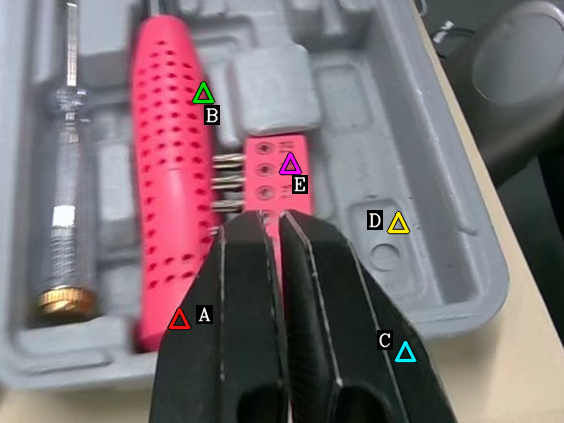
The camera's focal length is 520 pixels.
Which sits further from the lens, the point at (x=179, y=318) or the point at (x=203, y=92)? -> the point at (x=203, y=92)
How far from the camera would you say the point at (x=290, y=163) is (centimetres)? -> 14.2 cm
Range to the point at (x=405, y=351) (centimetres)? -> 6.4 cm
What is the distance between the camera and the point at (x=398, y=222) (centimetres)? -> 14.4 cm
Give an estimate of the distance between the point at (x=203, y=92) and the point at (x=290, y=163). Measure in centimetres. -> 3.9 cm
